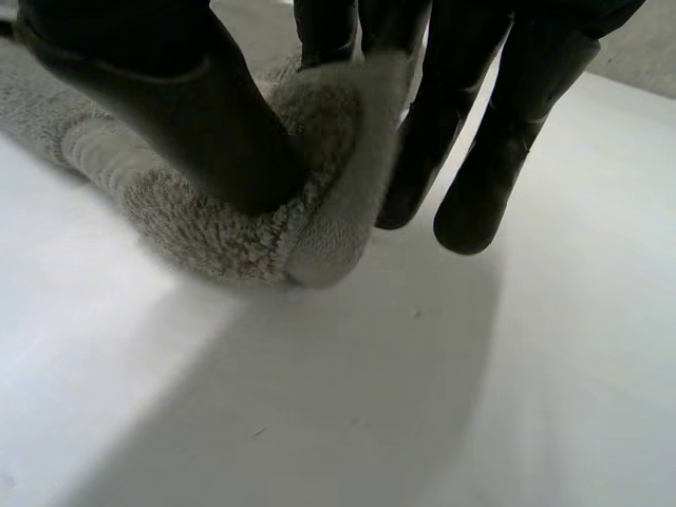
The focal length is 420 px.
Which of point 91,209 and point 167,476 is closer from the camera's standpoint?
point 167,476

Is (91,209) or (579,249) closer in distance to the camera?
(91,209)

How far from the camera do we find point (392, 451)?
4.00 inches

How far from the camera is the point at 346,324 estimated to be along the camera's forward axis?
126mm

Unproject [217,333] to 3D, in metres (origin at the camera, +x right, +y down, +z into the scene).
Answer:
(-0.032, 0.023, 0.114)

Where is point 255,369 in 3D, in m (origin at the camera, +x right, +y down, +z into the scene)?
(-0.021, 0.031, 0.109)

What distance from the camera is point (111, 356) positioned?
0.340ft

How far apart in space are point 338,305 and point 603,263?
12.7 centimetres

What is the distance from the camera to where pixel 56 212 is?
13.4 cm

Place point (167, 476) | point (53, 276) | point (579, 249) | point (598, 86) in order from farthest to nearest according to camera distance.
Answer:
1. point (598, 86)
2. point (579, 249)
3. point (53, 276)
4. point (167, 476)

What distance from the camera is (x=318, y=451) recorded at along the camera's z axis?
9.8 cm

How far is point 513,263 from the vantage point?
0.548 feet

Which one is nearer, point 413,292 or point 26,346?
point 26,346

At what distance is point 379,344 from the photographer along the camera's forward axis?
0.123m

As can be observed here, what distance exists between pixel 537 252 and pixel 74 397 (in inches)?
6.68

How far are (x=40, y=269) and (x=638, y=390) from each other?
7.37 inches

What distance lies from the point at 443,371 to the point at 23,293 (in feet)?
0.389

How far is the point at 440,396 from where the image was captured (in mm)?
115

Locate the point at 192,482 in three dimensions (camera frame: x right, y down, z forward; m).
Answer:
(-0.030, 0.049, 0.087)

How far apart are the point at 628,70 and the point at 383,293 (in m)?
0.571

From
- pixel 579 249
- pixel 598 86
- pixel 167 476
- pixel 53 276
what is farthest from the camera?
pixel 598 86

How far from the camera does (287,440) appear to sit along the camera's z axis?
3.86 inches
